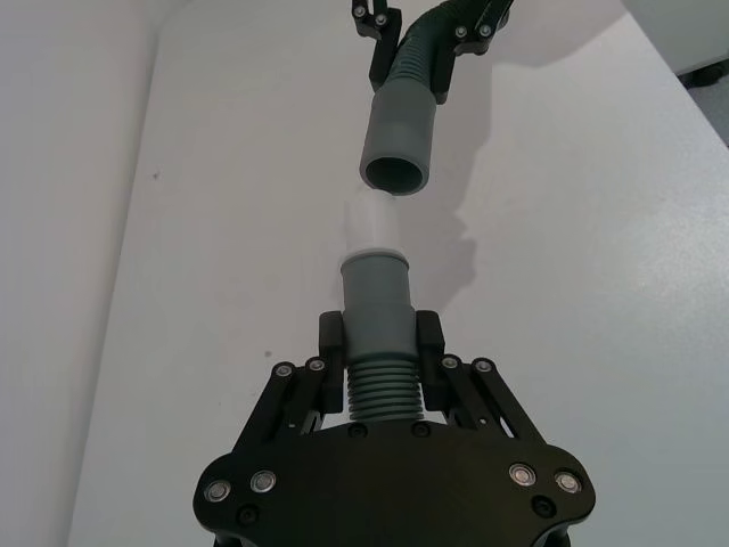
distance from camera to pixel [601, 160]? 0.321 metres
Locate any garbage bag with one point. no garbage bag in this image
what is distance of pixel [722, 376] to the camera 0.238 metres
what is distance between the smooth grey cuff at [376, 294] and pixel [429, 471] 0.066 metres
